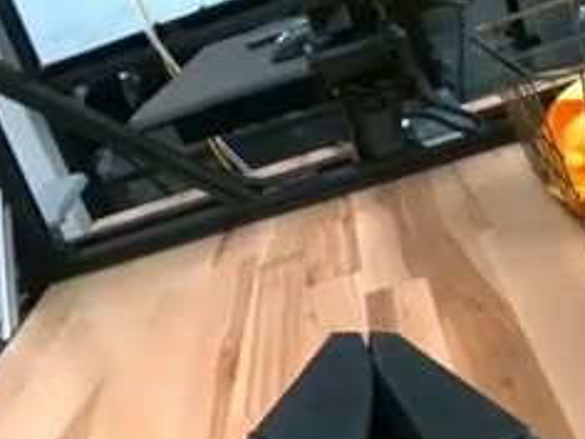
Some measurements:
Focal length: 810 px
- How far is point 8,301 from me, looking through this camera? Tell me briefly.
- About 755 mm from the camera.
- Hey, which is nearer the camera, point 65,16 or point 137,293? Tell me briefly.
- It looks like point 137,293 is nearer.
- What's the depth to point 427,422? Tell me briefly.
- It's about 78 mm away.
